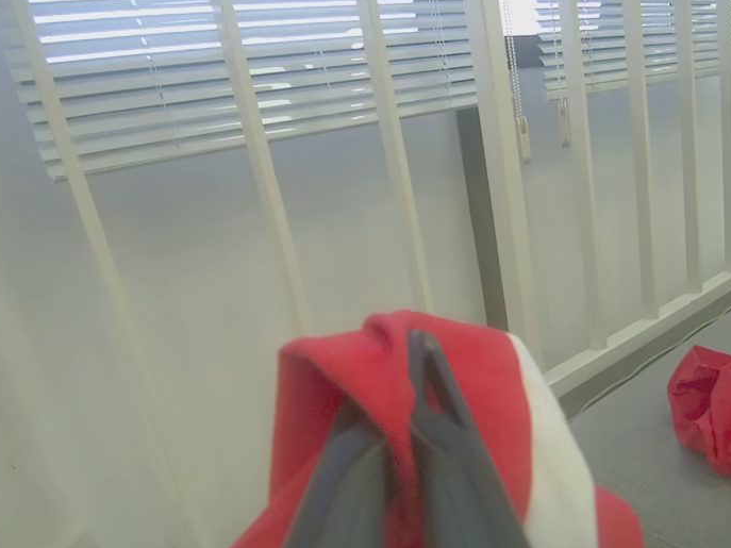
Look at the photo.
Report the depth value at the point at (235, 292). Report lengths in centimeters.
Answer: 83.0 cm
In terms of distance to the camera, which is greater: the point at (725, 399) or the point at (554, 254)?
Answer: the point at (554, 254)
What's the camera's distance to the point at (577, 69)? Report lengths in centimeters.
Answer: 80.3 cm
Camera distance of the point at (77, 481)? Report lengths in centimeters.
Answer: 70.6 cm
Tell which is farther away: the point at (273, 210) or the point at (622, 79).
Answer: the point at (622, 79)
